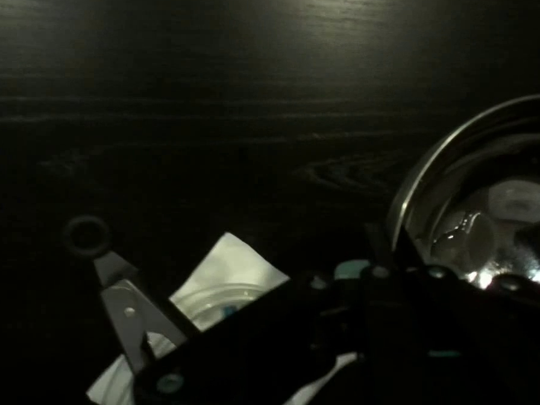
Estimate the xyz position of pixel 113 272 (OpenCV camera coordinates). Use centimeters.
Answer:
(-7.9, 3.5, 23.0)

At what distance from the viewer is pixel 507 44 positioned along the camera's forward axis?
329mm

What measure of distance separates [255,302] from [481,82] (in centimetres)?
30.0

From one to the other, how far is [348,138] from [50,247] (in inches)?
9.08

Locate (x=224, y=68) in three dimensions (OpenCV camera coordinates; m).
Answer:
(-0.032, -0.095, 0.319)

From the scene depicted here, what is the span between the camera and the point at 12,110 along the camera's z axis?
31.3 centimetres

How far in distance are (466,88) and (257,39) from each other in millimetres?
163

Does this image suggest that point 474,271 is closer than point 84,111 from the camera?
Yes

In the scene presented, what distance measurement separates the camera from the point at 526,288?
0.370ft

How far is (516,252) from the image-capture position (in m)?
0.185

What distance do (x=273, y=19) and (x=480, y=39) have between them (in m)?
0.156

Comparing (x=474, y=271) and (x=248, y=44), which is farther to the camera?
(x=248, y=44)

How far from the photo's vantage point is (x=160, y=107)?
1.050ft

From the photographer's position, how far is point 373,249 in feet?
0.473

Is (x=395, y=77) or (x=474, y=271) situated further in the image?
(x=395, y=77)

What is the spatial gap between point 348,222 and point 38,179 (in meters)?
0.225

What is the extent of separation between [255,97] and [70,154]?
0.135 m

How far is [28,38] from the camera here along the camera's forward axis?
0.308 m

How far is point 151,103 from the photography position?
31.9cm

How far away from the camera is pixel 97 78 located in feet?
1.032

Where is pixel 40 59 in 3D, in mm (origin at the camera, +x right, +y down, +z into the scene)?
(-154, -96, 310)
